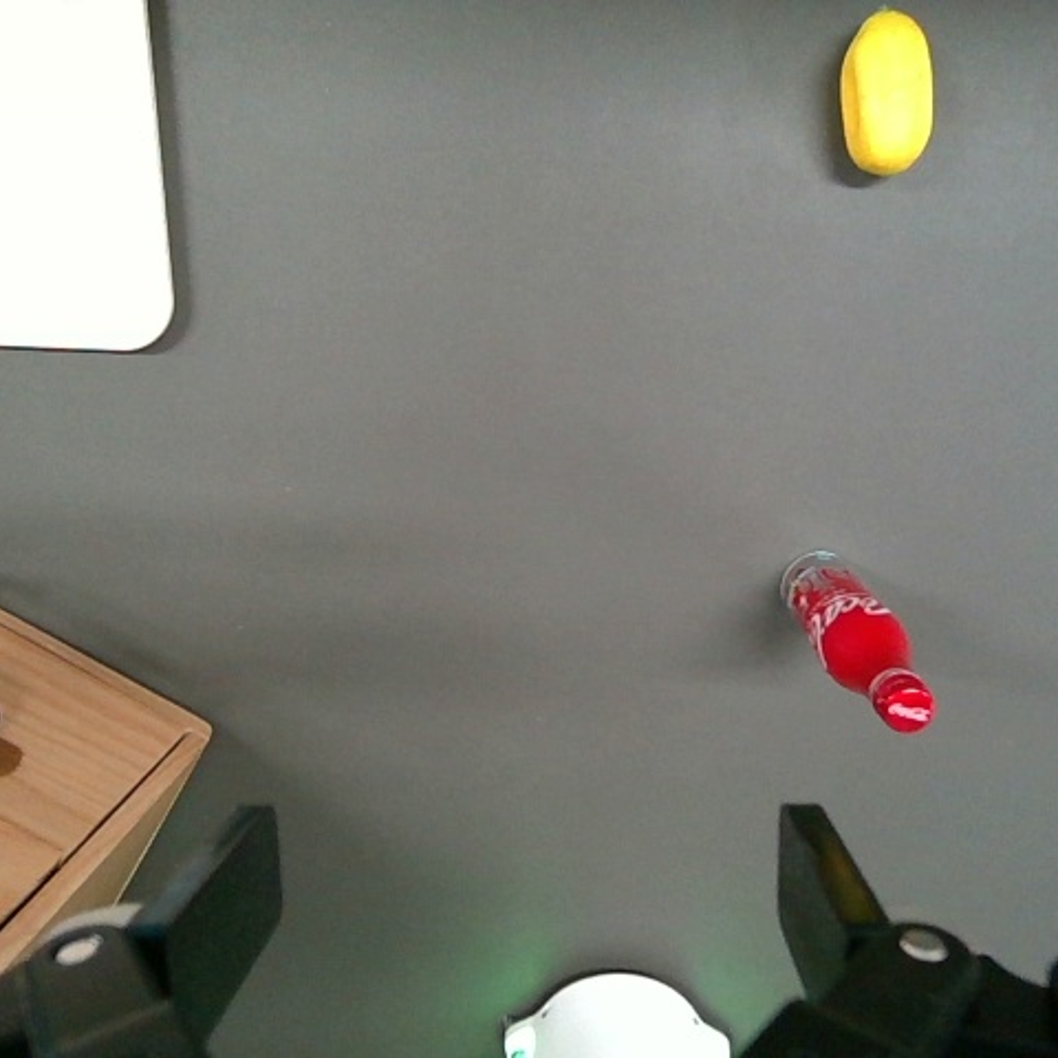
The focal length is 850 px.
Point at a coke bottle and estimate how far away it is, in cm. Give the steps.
Pixel: (858, 638)
Opposite edges: (830, 670), (891, 614)
Apparent size = sqrt((891 - 830)**2 + (670 - 614)**2) = 83 px
Real size ~ 4.9 cm
Depth = focal length * real size / apparent size = 850 * 4.9 / 83 = 50.2 cm
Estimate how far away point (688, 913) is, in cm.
67.8
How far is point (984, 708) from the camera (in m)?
0.632
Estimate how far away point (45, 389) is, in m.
0.560
